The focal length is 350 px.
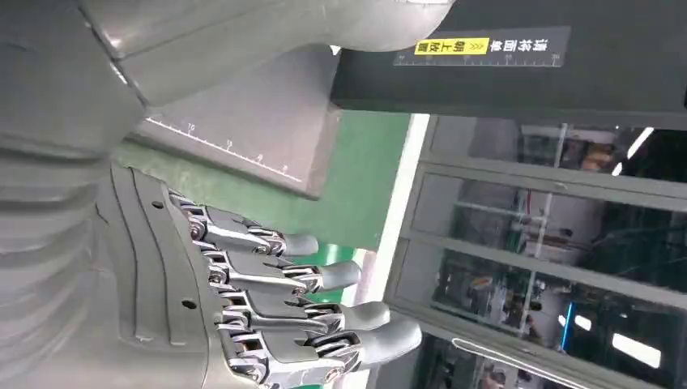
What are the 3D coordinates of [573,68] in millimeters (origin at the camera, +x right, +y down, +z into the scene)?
(253, -140, 381)

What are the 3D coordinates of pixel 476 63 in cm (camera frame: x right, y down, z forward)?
(16.5, -16.5, 43.4)

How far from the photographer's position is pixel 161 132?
327 millimetres

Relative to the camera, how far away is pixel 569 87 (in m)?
0.38

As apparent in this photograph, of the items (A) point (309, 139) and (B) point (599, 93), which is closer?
(B) point (599, 93)

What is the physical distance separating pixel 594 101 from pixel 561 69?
0.05 m

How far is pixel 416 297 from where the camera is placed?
2724 mm

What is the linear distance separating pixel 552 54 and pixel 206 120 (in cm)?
38.9

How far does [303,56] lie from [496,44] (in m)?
0.24

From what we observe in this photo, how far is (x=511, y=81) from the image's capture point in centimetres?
41.0

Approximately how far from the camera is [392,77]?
1.603ft

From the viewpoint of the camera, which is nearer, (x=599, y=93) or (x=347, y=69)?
(x=599, y=93)

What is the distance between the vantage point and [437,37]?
0.47m

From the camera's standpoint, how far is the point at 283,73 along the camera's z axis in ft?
1.46

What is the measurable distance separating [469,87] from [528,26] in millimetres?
95

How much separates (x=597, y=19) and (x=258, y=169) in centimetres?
42.1

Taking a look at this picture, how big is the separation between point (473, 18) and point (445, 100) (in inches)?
4.48

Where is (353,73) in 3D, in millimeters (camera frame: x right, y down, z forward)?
(14, -183, 521)

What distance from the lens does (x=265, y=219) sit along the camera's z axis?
51.5cm

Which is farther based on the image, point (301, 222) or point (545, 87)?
point (301, 222)

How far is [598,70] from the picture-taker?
36.9 cm
